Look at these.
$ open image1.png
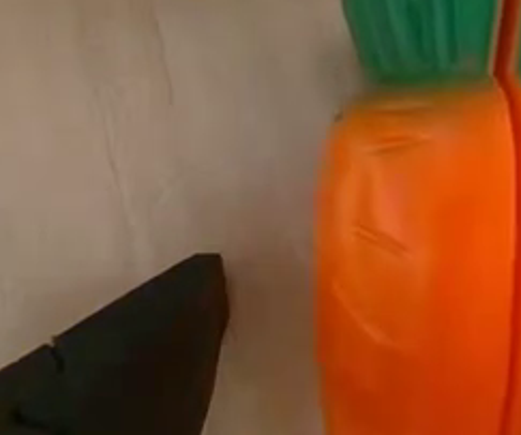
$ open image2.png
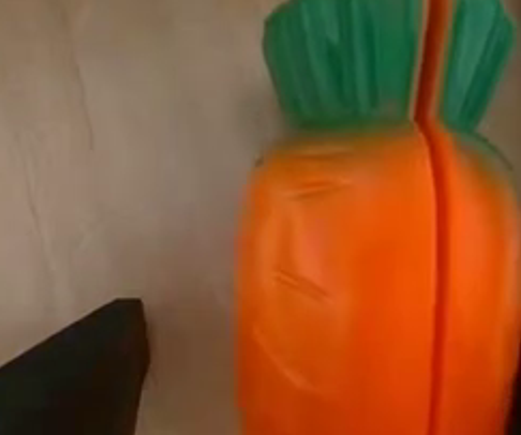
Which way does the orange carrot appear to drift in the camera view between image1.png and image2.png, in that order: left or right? Left.
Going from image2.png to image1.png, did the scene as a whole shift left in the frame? No.
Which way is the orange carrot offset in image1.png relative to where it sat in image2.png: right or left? Right.
